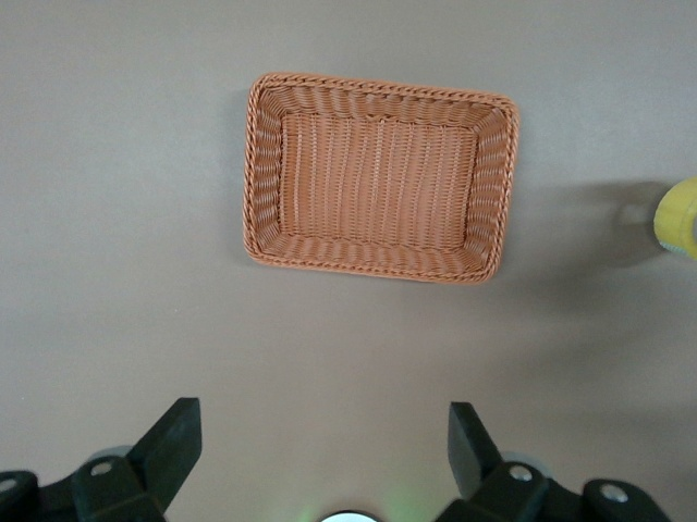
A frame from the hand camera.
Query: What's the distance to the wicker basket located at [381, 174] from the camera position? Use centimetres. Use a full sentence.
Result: The wicker basket located at [381, 174] is at a depth of 60.4 cm.
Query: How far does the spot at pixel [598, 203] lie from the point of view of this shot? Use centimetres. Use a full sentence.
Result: Looking through the camera, the spot at pixel [598, 203] is about 61.1 cm away.
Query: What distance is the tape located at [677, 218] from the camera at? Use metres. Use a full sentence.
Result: The estimated depth of the tape located at [677, 218] from the camera is 0.551 m.
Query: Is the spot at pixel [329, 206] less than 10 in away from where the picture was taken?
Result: No
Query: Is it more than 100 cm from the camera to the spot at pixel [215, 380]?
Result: No
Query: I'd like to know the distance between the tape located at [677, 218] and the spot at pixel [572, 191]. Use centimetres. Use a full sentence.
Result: A string stretched from the tape located at [677, 218] to the spot at pixel [572, 191] would measure 13.2 cm.
